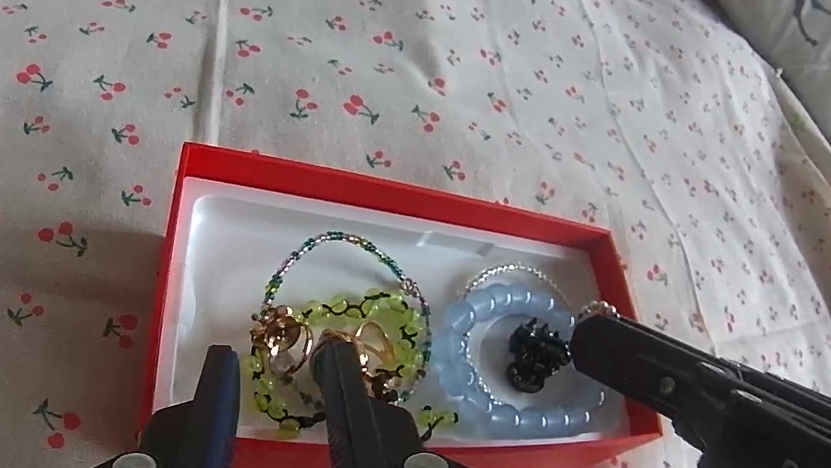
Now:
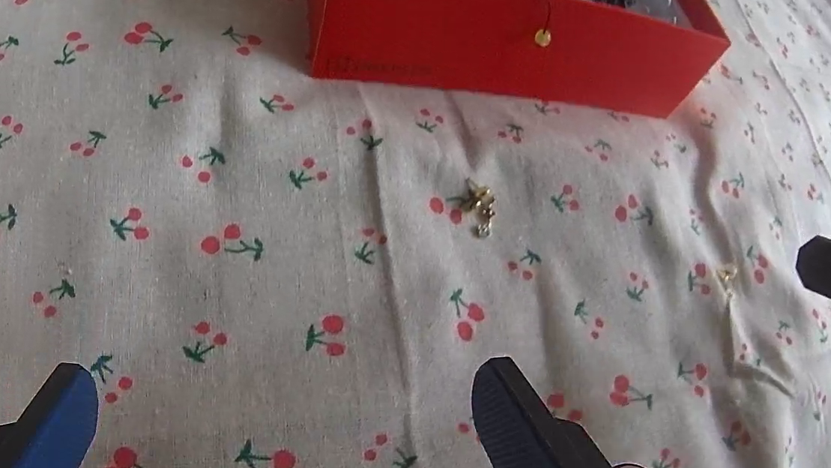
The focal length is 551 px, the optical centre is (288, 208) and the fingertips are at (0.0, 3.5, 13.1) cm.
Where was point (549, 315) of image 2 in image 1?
out of view
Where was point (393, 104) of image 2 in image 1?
out of view
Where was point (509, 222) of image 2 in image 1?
out of view
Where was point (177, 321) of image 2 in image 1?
out of view
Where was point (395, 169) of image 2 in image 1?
out of view
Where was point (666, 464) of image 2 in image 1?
out of view
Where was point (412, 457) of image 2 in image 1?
out of view
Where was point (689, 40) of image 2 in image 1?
[606, 445]
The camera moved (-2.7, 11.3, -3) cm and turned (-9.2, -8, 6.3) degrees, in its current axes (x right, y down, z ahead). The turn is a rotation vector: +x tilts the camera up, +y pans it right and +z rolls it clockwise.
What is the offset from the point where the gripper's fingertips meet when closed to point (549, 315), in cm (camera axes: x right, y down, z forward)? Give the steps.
Match in image 1: out of view, so can't triangulate
Estimated depth ≈ 16.7 cm
Right of the camera ≈ 8.7 cm
Down from the camera ≈ 3.6 cm
From the fingertips = (right, down, depth) - fingertips = (8.7, 3.6, 16.7) - (0.0, 3.5, 13.1) = (8.7, 0.1, 3.6) cm
Between the fingers? no
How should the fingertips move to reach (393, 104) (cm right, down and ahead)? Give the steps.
Match in image 1: out of view, so can't triangulate
Estimated depth ≈ 20.2 cm
Right of the camera = (x - centre x) * depth / focal length = (393 - 288) * 20.2 / 551 = 3.8 cm
Down from the camera = (y - centre y) * depth / focal length = (104 - 208) * 20.2 / 551 = -3.8 cm
From the fingertips = (right, down, depth) - fingertips = (3.8, -3.8, 20.2) - (0.0, 3.5, 13.1) = (3.8, -7.3, 7.1) cm
Between the fingers? no
